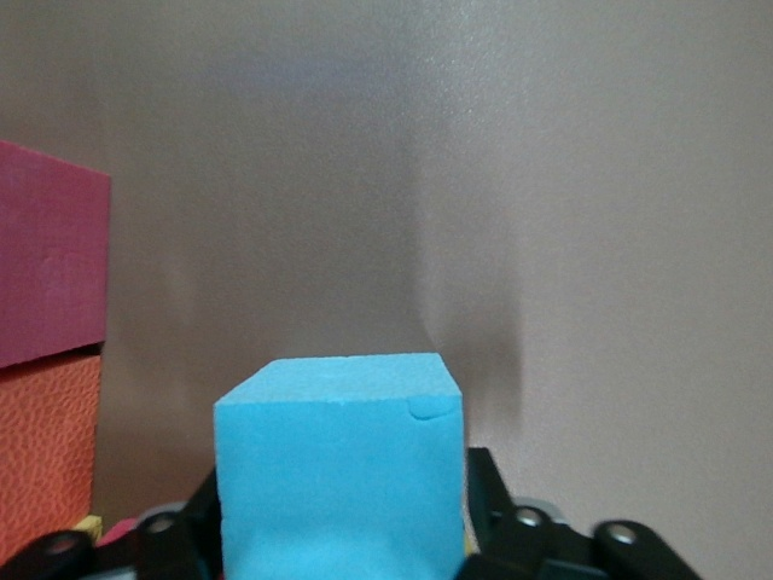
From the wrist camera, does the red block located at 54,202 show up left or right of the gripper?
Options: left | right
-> left
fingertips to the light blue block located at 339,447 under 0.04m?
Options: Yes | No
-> No
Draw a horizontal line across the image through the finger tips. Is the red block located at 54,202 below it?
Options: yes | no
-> no
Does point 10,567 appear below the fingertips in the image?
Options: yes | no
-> yes
